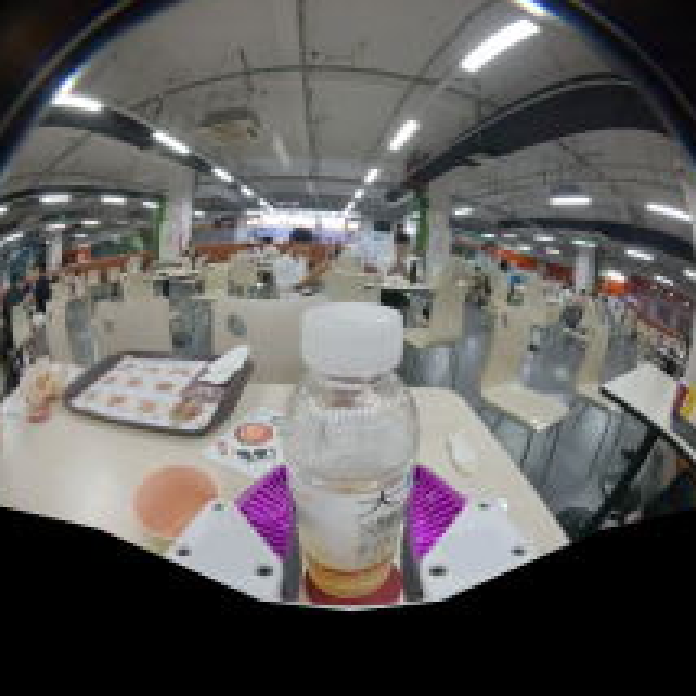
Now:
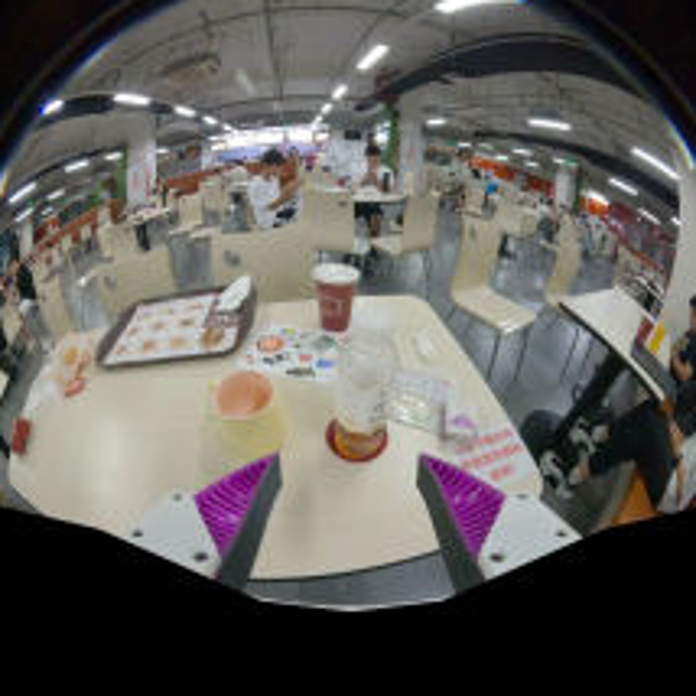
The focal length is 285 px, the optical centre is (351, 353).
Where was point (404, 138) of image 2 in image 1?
[432, 229]
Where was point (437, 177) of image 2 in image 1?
[463, 271]
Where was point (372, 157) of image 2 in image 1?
[400, 245]
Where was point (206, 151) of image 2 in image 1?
[241, 224]
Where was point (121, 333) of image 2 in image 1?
[99, 378]
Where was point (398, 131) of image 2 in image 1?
[426, 222]
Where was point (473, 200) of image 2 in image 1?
[498, 292]
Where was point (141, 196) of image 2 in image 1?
[173, 256]
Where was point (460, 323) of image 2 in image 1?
[485, 422]
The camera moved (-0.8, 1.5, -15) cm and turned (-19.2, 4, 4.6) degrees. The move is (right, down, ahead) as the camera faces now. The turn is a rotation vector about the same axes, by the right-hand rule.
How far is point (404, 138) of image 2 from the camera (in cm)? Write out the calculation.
In image 1: (432, 229)
Lens distortion: too large to triangulate
Depth by eye ≈ 557.8 cm
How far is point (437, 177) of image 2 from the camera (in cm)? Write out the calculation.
In image 1: (463, 271)
Lens distortion: too large to triangulate
Depth by eye ≈ 607.6 cm
